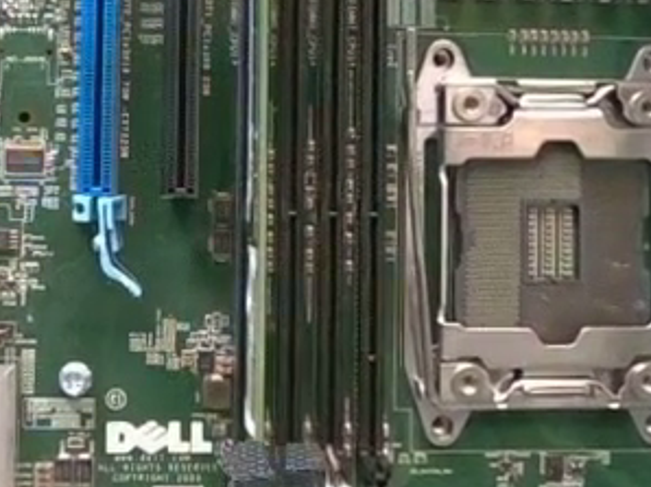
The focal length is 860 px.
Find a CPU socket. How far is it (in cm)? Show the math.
Position in the image: (555, 282)
Opposite edges: (557, 82), (560, 410)
Span in the image = √((560 - 557)² + (410 - 82)²) = 328 px
Real span ≈ 8.4 cm
Depth = focal length · real span / span in the image = 860 · 8.4 / 328 = 22.0 cm
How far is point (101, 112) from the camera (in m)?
0.213
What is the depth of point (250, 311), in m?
0.206
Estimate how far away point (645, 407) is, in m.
0.219
